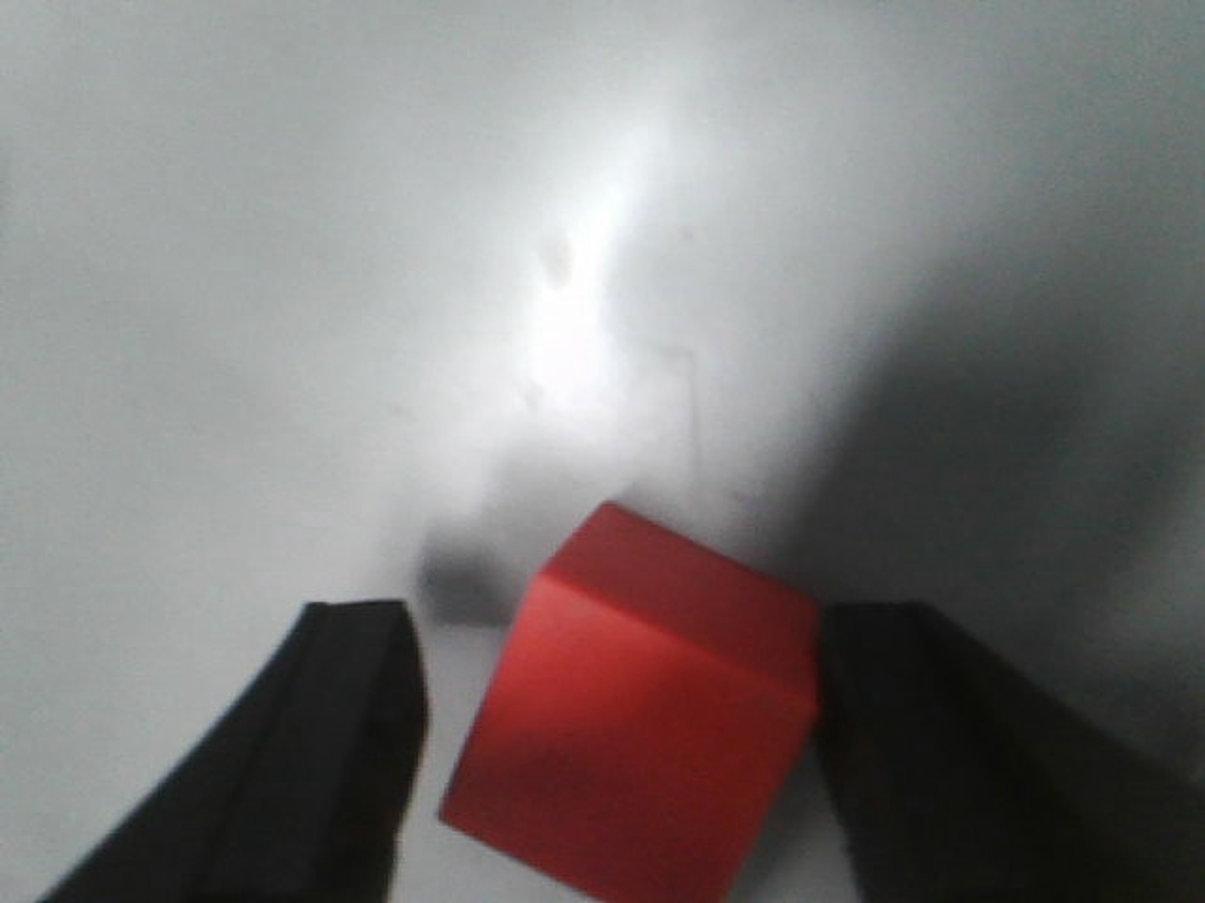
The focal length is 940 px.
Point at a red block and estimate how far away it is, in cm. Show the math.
Pixel: (646, 715)
Edge pixels: (502, 653), (780, 784)
Apparent span = √((780 − 502)² + (784 − 653)²) = 307 px
Physical span ≈ 3.6 cm
Distance = focal length × physical span ÷ apparent span = 940 × 3.6 ÷ 307 = 11.0 cm
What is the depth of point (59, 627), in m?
0.170
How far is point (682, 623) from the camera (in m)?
0.114
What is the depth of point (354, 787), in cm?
8.9
